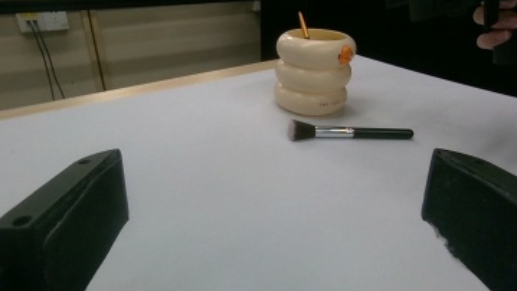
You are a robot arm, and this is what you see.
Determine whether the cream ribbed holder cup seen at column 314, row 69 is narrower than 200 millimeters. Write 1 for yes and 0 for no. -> 1
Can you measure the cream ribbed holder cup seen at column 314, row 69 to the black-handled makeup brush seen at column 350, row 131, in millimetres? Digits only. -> 88
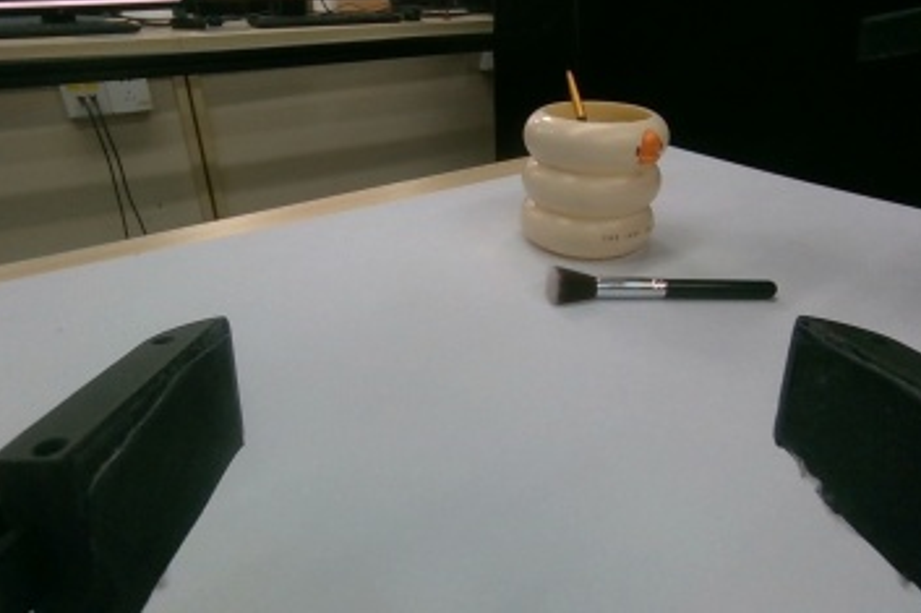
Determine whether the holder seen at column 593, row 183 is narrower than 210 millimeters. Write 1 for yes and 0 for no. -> 1
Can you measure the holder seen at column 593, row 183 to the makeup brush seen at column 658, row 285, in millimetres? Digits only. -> 82
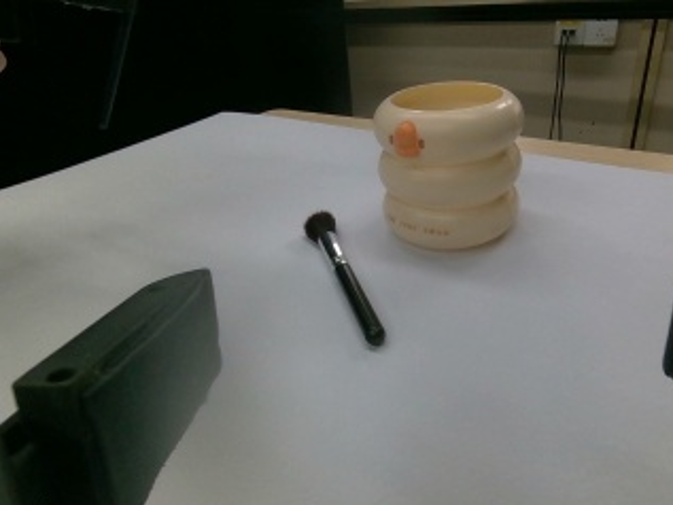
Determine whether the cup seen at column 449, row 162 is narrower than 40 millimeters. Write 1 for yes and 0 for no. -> 0
